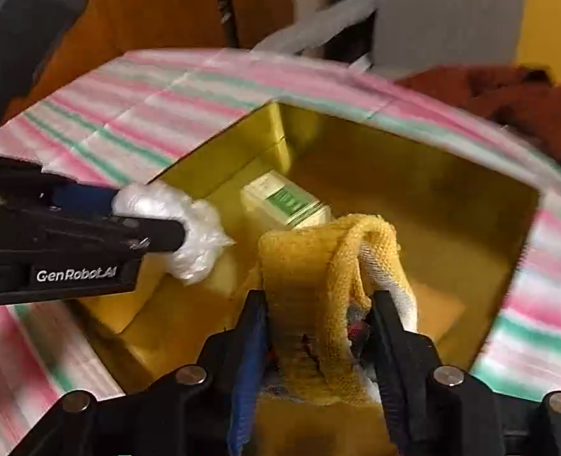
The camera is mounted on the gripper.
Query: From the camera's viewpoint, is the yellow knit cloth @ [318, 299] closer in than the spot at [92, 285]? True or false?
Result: true
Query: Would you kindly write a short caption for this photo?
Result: Two robotic grippers handle a yellow cloth and a crumpled clear plastic item over an open golden box.
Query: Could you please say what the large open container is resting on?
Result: It is resting on a surface with a pink, green and white striped covering.
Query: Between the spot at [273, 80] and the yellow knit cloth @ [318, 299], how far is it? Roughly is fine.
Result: ~48 centimetres
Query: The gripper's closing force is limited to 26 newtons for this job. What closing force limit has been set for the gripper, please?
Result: The closing force is limited to 26 newtons.
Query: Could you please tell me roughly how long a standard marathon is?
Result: About 42.2 kilometres
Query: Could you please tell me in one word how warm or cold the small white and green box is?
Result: Unknown
